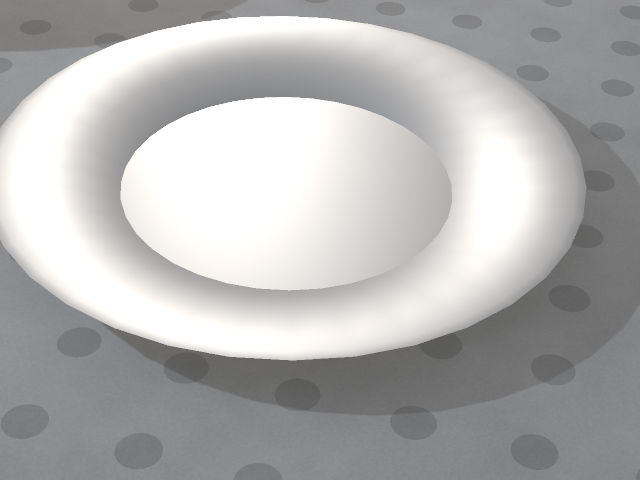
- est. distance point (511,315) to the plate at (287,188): 0.084 metres
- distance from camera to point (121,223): 0.370 metres
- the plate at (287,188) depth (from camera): 0.389 metres
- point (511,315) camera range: 0.351 metres
